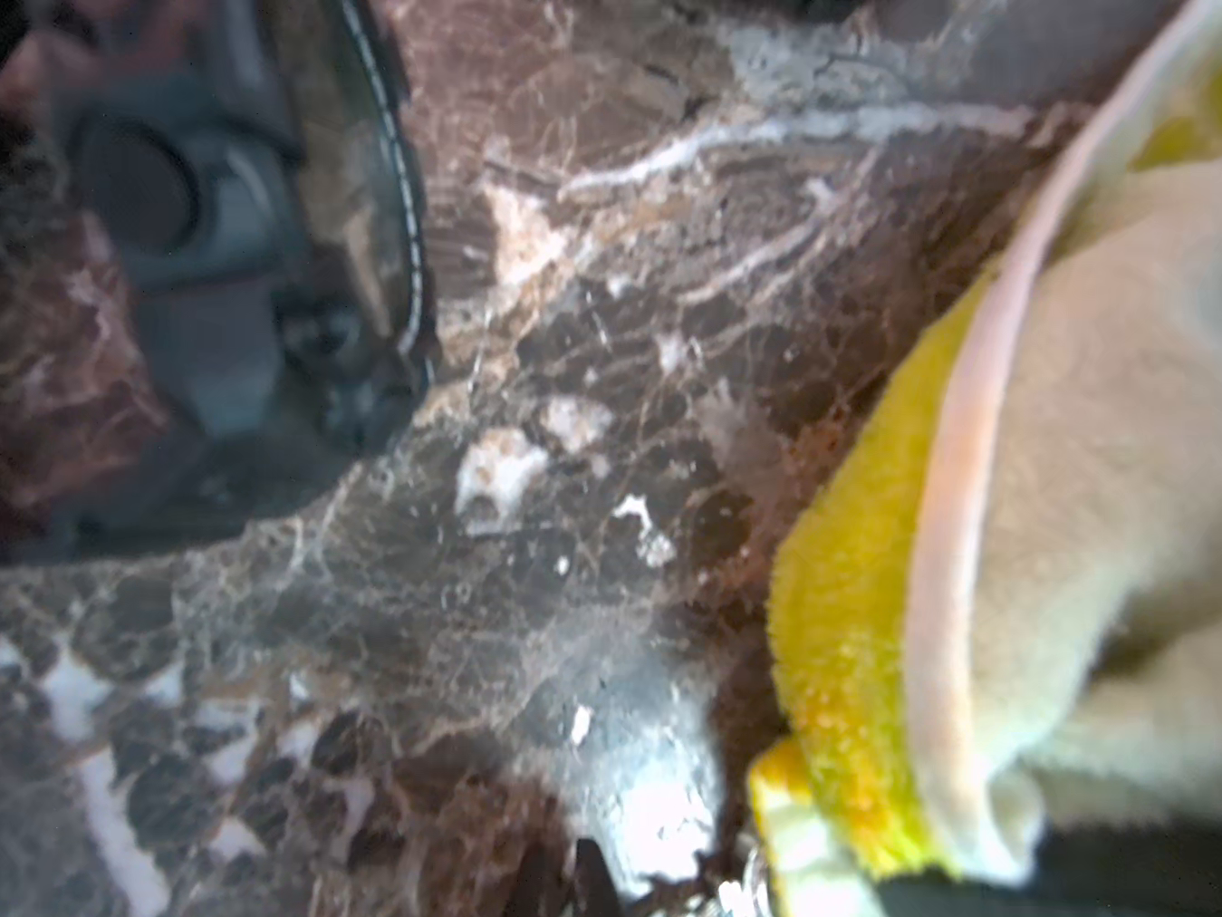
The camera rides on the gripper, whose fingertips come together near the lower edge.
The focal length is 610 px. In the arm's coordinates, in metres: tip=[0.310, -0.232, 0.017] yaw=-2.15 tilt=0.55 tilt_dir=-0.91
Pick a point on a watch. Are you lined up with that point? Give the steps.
Watch: pixel (221, 119)
Spot straight below the gripper: (555, 860)
Offset right in the picture ≈ -0.035 m
Offset up in the picture ≈ 0.077 m
Picture right, in the arm's axes = (cos(yaw), sin(yaw)) = (cos(-2.15), sin(-2.15)) = (-0.547, -0.837)
Picture up, in the arm's axes = (-sin(yaw), cos(yaw)) = (0.837, -0.547)
Move = offset right × picture right + offset up × picture up = -0.035 × (-0.547, -0.837) + 0.077 × (0.837, -0.547) = (0.084, -0.013) m
Goal = tip + move = (0.310, -0.232) + (0.084, -0.013) = (0.394, -0.245) m
Length of the move = √(0.084² + (-0.013)²) = 0.085 m
Lined up (within 0.02 m)? 0.085 ≥ 0.02, so no
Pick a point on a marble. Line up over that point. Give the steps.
Marble: pixel (226, 764)
Spot straight below the gripper: (555, 860)
Offset right in the picture ≈ -0.049 m
Offset up in the picture ≈ 0.018 m
Picture right, in the arm's axes = (cos(yaw), sin(yaw)) = (cos(-2.15), sin(-2.15)) = (-0.547, -0.837)
Picture up, in the arm's axes = (-sin(yaw), cos(yaw)) = (0.837, -0.547)
Move = offset right × picture right + offset up × picture up = -0.049 × (-0.547, -0.837) + 0.018 × (0.837, -0.547) = (0.042, 0.031) m
Goal = tip + move = (0.310, -0.232) + (0.042, 0.031) = (0.352, -0.201) m
Length of the move = √(0.042² + 0.031²) = 0.052 m
Lined up already (within 0.02 m)? 0.052 ≥ 0.02, so no
